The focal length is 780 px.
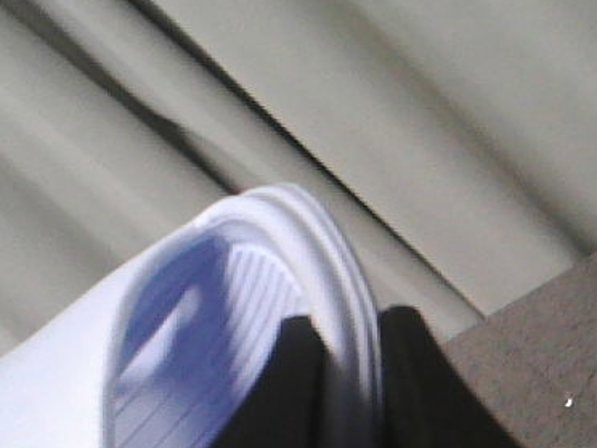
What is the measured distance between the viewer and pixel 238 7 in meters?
0.558

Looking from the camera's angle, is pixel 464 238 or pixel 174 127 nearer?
pixel 464 238

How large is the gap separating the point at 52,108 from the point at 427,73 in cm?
31.1

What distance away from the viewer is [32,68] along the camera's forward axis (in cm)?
65.4

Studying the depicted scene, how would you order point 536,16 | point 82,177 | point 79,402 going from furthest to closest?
1. point 82,177
2. point 536,16
3. point 79,402

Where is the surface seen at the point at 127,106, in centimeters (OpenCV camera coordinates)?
(-14.4, -10.0, 67.1)

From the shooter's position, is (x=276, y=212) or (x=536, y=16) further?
(x=536, y=16)

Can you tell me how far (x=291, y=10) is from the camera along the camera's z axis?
554 mm

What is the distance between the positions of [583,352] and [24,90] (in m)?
0.475

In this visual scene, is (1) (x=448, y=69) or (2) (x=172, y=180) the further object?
(2) (x=172, y=180)

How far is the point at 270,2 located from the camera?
554 mm

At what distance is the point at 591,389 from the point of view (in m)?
0.471

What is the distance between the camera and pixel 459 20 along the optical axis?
544mm

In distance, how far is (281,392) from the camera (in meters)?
0.091

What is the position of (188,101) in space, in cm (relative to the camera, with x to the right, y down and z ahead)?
(-8.6, -9.6, 61.6)

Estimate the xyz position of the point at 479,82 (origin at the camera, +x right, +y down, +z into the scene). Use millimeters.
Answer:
(133, -104, 564)

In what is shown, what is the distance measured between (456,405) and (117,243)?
2.214ft

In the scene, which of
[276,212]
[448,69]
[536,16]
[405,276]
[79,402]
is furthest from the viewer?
[405,276]

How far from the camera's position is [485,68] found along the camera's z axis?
0.556 meters

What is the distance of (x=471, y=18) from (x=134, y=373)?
1.413ft

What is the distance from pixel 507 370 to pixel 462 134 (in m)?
0.173

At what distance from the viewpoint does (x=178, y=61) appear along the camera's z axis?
24.04 inches

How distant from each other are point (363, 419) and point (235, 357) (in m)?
0.077
